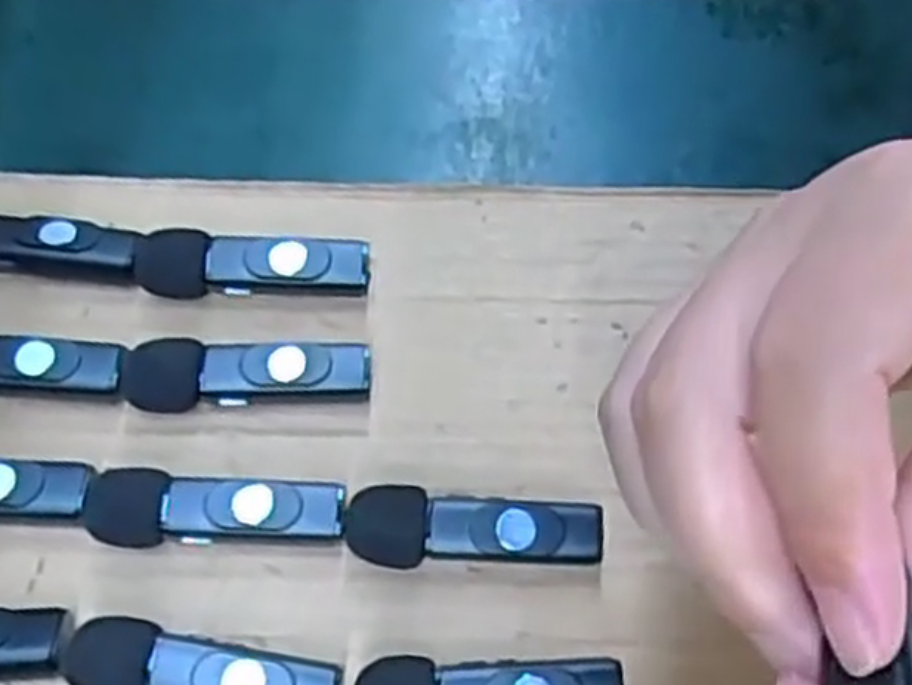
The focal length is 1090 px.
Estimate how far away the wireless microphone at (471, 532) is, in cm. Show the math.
Edge pixels: (342, 526), (602, 526)
True size across the line of sight ≈ 6.7 cm
Size in pixels = 602 − 342 = 260 px
Distance from the camera = focal length × true size / size in pixels = 1090 × 6.7 / 260 = 28.1 cm
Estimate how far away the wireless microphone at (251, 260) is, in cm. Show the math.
Edge pixels: (132, 263), (369, 263)
True size across the line of sight ≈ 6.8 cm
Size in pixels = 369 − 132 = 237 px
Distance from the camera = focal length × true size / size in pixels = 1090 × 6.8 / 237 = 31.3 cm
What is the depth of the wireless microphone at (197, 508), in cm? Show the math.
Edge pixels: (83, 506), (344, 506)
True size across the line of sight ≈ 6.7 cm
Size in pixels = 344 − 83 = 261 px
Distance from the camera = focal length × true size / size in pixels = 1090 × 6.7 / 261 = 28.0 cm
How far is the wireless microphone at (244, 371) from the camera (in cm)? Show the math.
Edge pixels: (120, 375), (370, 375)
True size across the line of sight ≈ 6.9 cm
Size in pixels = 370 − 120 = 250 px
Distance from the camera = focal length × true size / size in pixels = 1090 × 6.9 / 250 = 30.1 cm
